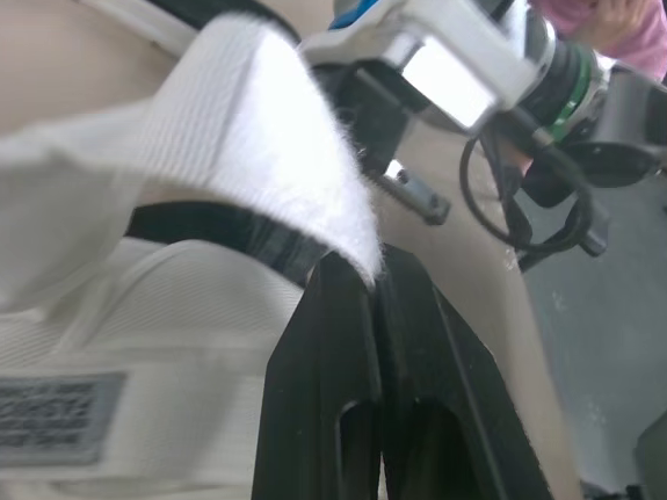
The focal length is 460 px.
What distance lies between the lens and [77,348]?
0.12 meters

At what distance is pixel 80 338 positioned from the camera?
0.12m

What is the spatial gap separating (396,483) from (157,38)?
0.940 feet

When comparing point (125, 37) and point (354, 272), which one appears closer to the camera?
point (354, 272)

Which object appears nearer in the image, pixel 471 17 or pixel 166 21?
pixel 471 17

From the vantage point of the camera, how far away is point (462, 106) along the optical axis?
0.465 feet

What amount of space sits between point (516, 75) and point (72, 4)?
0.26 metres

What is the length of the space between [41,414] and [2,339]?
31 mm

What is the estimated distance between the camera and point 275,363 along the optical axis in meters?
0.06

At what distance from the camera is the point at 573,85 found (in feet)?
0.93

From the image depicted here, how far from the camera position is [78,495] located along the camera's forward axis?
4.11 inches

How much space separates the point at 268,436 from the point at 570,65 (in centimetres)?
30.2

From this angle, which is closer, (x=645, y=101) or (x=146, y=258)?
(x=146, y=258)

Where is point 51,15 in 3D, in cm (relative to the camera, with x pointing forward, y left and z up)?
(25.0, 15.9, 13.2)

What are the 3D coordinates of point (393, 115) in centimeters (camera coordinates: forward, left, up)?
(17.6, -2.3, 5.2)

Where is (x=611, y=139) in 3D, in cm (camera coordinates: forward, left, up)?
(29.8, -18.0, 7.1)

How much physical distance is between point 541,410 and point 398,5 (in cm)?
26.0

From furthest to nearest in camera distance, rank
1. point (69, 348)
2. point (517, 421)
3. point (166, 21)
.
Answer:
point (166, 21), point (69, 348), point (517, 421)

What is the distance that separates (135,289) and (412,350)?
0.10m

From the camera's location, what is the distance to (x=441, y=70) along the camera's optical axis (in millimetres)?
135

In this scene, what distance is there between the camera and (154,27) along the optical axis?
10.54 inches

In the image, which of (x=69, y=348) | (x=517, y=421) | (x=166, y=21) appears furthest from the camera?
(x=166, y=21)

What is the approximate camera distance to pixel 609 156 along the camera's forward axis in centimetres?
30.7
